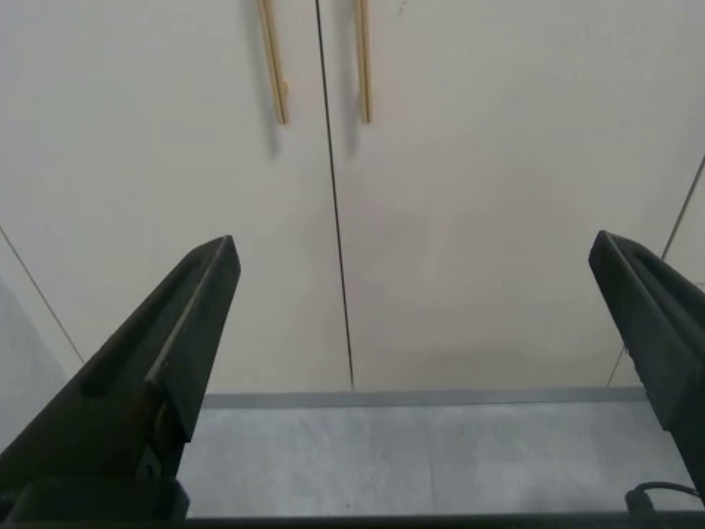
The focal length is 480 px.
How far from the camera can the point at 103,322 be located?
64.7 centimetres

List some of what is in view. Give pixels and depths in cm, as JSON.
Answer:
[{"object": "double cabinet doors", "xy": [332, 175], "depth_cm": 51.1}]

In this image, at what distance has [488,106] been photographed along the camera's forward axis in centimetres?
45.9

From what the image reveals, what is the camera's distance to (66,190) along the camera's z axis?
52.8cm

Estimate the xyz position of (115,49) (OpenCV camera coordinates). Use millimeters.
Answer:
(-210, -191, 438)

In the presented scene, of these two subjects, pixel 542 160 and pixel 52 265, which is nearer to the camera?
pixel 542 160

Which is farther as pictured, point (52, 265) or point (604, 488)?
point (604, 488)

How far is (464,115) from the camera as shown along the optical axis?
0.466 meters

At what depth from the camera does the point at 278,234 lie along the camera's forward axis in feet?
1.827

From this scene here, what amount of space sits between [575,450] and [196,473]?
1.942ft

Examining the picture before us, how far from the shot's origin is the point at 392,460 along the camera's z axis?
2.428 ft

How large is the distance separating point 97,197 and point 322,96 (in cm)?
27.1

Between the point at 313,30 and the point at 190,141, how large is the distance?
0.546ft

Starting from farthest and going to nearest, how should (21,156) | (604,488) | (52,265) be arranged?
(604,488) > (52,265) > (21,156)

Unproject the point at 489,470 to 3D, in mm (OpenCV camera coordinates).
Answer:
(209, 315, 713)

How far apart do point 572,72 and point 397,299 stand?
322mm

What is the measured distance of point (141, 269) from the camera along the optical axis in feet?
1.942

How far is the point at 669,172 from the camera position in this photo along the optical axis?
49.8 centimetres
